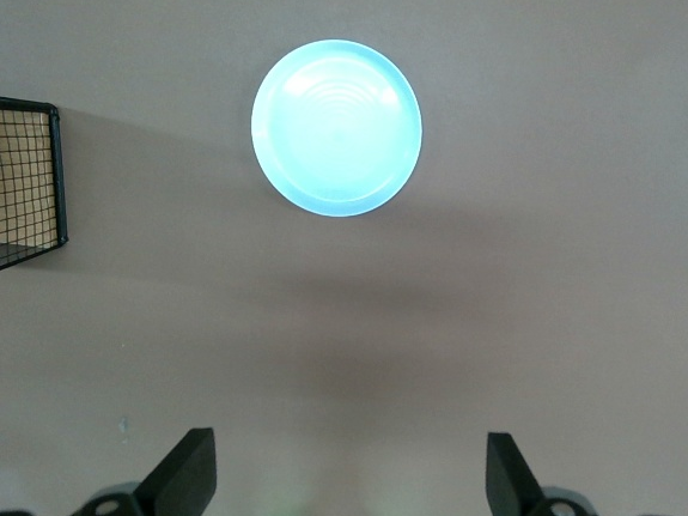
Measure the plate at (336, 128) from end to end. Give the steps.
Real span ≈ 18.8 cm
Edges: (337, 40), (337, 216)
Span in the image = 216 − 40 = 176 px
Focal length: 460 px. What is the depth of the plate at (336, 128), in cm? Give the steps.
Distance from the camera = focal length × real span ÷ span in the image = 460 × 18.8 ÷ 176 = 49.1 cm
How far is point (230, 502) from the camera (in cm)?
67.3
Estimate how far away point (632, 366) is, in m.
0.631
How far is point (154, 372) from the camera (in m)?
0.604
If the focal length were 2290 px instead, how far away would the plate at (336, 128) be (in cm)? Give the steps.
Distance from the camera = focal length × real span ÷ span in the image = 2290 × 18.8 ÷ 176 = 244.6 cm
